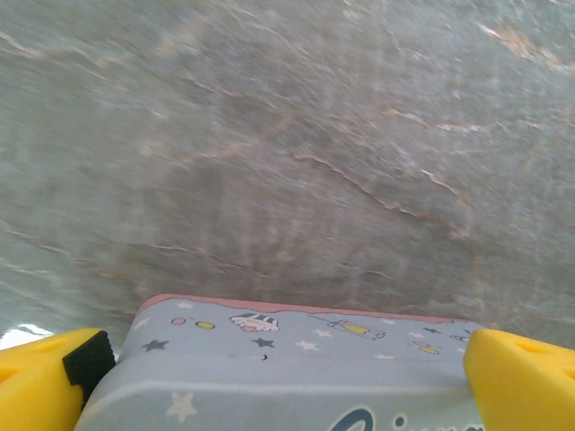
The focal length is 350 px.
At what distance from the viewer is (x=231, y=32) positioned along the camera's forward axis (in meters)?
0.142

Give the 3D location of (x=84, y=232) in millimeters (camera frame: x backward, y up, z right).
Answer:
(-131, -6, -74)

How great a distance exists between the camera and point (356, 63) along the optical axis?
6.16 inches

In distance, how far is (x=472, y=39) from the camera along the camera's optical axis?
0.172m

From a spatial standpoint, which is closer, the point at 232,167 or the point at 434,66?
the point at 232,167

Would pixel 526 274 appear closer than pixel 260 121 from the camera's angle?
No

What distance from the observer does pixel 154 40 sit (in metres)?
0.134

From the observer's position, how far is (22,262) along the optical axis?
126 mm

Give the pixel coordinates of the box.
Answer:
(296, 360)

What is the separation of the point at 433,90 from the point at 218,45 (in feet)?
0.334

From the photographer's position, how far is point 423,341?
127 millimetres

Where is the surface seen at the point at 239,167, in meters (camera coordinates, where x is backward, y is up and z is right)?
(-0.145, 0.020, -0.018)

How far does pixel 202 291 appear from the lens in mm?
144

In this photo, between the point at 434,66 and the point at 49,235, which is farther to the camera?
the point at 434,66

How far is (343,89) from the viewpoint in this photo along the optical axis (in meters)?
0.156

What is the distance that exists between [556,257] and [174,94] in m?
0.214

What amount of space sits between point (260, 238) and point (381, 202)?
0.194 feet

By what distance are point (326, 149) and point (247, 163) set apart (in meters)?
0.036
